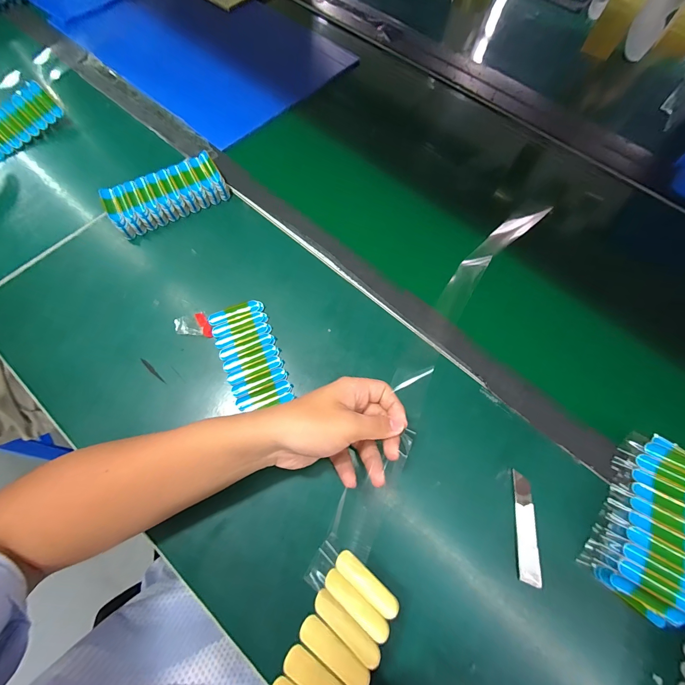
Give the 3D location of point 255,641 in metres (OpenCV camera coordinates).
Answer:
(-0.076, 0.261, 0.279)

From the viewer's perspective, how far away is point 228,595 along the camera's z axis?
297 mm

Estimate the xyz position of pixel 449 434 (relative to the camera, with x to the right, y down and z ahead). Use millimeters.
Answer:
(119, 103, 357)

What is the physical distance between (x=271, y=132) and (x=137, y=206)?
1.014 feet

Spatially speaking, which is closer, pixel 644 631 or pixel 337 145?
pixel 644 631

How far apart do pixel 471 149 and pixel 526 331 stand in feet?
1.41

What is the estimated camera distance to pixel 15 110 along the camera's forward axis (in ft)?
1.60

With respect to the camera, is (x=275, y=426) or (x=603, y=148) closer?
(x=275, y=426)

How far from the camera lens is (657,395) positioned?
21.84 inches

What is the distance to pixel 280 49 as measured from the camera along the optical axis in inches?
23.84

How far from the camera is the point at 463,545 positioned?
317 millimetres

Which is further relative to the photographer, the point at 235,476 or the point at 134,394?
the point at 134,394

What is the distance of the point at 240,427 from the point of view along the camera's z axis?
0.26 meters

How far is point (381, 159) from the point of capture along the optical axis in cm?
73.9

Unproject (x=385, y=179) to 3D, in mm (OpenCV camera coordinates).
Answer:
(102, -392, 769)

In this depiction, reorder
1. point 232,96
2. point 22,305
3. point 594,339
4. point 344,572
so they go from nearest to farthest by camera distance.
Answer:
point 344,572, point 22,305, point 232,96, point 594,339

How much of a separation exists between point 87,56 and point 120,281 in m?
0.46

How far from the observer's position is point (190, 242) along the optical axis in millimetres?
440

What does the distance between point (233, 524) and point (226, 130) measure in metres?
0.57

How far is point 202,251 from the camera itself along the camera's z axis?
1.427 ft

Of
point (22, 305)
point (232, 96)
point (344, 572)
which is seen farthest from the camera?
point (232, 96)

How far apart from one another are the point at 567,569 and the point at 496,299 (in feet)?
1.92

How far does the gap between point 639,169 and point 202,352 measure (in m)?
0.76
